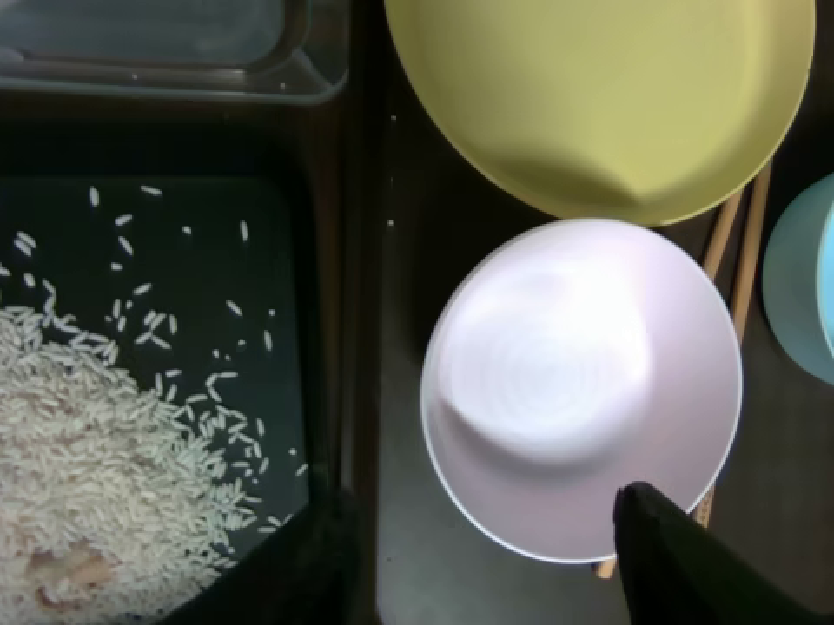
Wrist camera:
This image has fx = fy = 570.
the white bowl at pixel column 581, row 386 forward distance from tips along the approach axis = 133 millimetres
end effector lateral offset to the white bowl at pixel column 581, row 386 = Right: 42 millimetres
